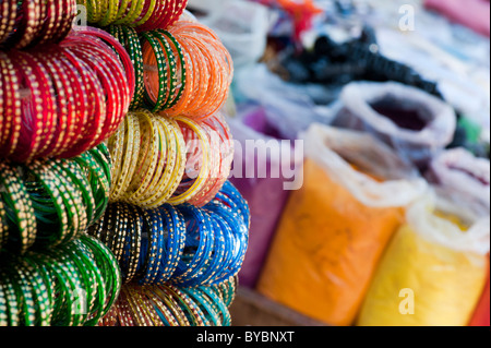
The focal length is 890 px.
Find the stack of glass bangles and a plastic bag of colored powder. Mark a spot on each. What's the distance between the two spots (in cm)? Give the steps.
Stack of glass bangles: at (178, 240), depth ~ 71.5 cm
Plastic bag of colored powder: at (338, 225), depth ~ 112.7 cm
Difference in the image plane ~ 17.2 cm
Depth difference = 112.7 - 71.5 = 41.2 cm
Distance = sqrt(difference in the image plane**2 + depth difference**2) = sqrt(17.2**2 + 41.2**2) = 44.6 cm
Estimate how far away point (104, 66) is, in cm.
64.8
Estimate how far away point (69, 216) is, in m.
0.640
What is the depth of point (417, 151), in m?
1.212
